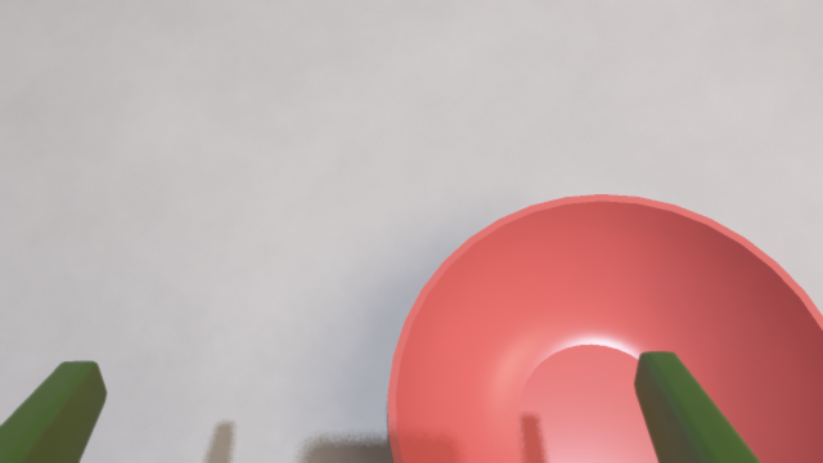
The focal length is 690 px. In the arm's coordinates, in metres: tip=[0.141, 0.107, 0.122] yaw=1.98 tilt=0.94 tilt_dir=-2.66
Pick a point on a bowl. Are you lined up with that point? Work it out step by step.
Bowl: pixel (579, 328)
Spot straight below the gripper: (427, 444)
Gap right in the image ≈ 0.063 m
Gap up in the image ≈ 0.048 m
Image right, in the arm's axes = (cos(yaw), sin(yaw)) = (cos(1.98), sin(1.98)) = (-0.398, 0.917)
Image up, in the arm's axes = (-sin(yaw), cos(yaw)) = (-0.917, -0.398)
Move = gap right × image right + gap up × image up = 0.063 × (-0.398, 0.917) + 0.048 × (-0.917, -0.398) = (-0.069, 0.039) m
New position = tip + move = (0.141, 0.107) + (-0.069, 0.039) = (0.072, 0.146) m
Length of the move = √((-0.069)² + 0.039²) = 0.079 m
Lined up (within 0.02 m)? 0.079 ≥ 0.02, so no
